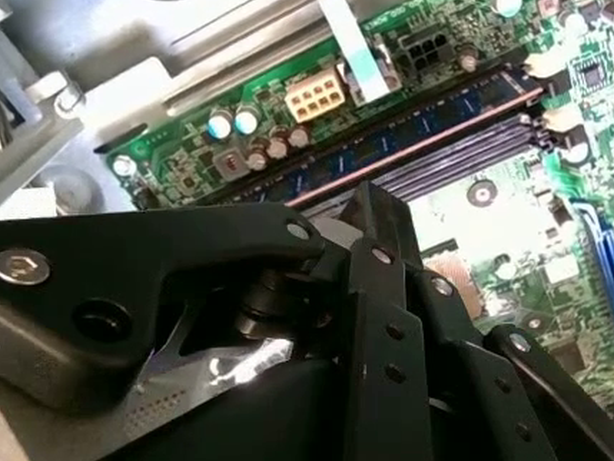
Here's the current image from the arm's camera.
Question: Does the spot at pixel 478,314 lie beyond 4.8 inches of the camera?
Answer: Yep

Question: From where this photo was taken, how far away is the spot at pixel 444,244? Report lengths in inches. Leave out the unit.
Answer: 9.3

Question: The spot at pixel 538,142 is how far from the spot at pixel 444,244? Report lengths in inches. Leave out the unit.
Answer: 2.4

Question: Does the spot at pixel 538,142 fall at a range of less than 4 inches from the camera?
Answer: Nope

